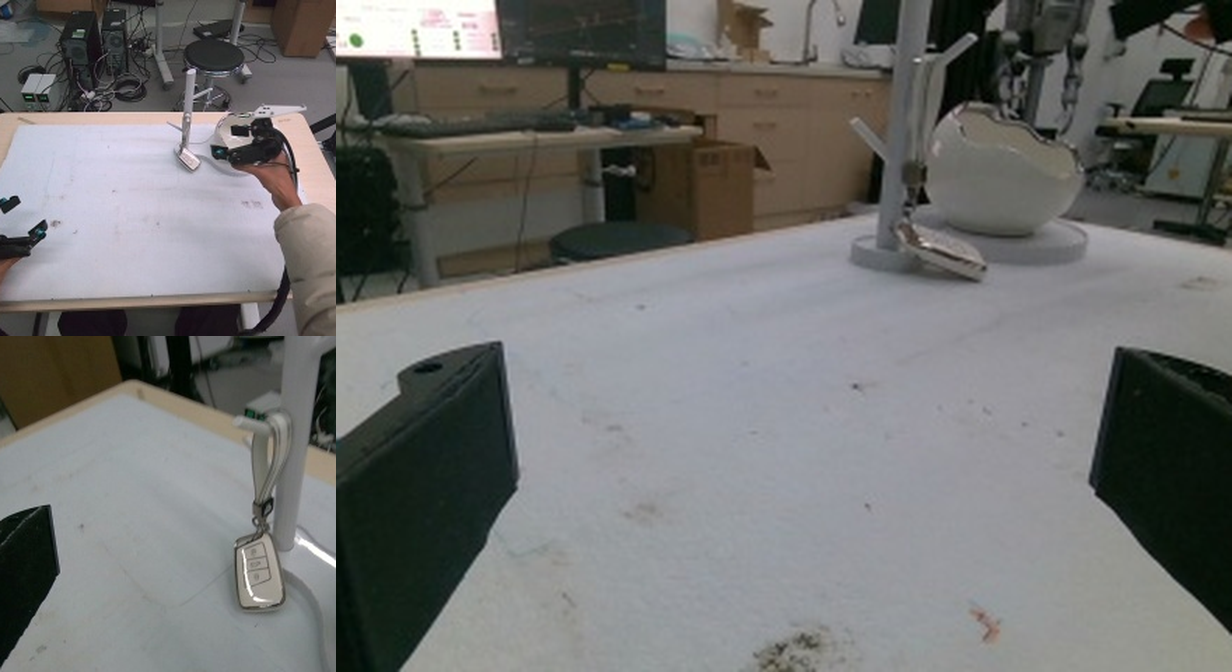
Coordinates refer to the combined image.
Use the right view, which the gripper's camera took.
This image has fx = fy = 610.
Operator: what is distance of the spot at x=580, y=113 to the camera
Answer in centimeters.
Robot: 155 centimeters.
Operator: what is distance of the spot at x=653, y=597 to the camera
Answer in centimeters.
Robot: 17 centimeters.
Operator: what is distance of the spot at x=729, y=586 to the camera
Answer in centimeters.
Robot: 17 centimeters.
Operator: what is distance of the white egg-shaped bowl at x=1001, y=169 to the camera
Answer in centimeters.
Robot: 50 centimeters.
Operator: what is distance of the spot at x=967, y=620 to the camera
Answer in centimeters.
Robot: 17 centimeters.
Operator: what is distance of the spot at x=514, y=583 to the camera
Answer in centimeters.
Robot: 17 centimeters.
